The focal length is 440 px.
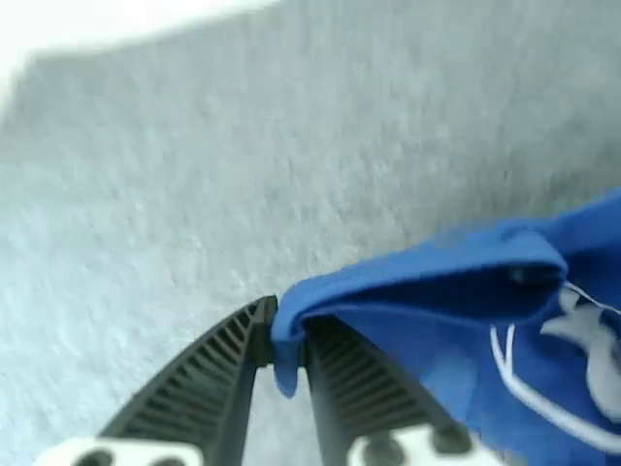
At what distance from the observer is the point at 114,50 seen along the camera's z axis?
453 mm

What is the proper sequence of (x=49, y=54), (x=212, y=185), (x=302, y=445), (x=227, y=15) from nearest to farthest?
(x=302, y=445) → (x=212, y=185) → (x=227, y=15) → (x=49, y=54)

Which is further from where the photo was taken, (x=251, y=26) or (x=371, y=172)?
(x=251, y=26)

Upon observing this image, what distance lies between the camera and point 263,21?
40.4 cm

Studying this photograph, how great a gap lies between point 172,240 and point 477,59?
0.286 meters

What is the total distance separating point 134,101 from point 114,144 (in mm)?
46

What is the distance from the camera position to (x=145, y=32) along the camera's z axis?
17.62 inches

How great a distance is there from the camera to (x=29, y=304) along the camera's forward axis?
1.345 feet

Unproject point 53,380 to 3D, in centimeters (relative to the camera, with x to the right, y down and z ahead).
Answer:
(-22.1, 12.7, 38.1)

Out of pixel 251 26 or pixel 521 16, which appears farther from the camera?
pixel 251 26

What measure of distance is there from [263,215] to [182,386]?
0.885 ft

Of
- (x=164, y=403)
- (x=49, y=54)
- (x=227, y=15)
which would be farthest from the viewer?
(x=49, y=54)

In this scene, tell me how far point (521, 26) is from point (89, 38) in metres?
0.413

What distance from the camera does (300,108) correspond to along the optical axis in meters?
0.371

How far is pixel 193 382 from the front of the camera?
94 millimetres

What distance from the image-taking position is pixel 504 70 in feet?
1.072

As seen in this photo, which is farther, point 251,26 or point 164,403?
point 251,26

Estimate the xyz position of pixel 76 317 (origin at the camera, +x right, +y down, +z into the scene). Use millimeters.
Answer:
(-206, 74, 390)

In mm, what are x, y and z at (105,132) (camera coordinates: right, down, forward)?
(-199, -99, 431)

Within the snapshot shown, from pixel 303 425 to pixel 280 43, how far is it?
31.7 cm

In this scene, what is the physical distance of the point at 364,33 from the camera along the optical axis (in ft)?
1.212

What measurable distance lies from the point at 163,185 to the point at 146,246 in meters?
0.056

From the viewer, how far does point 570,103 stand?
308 mm
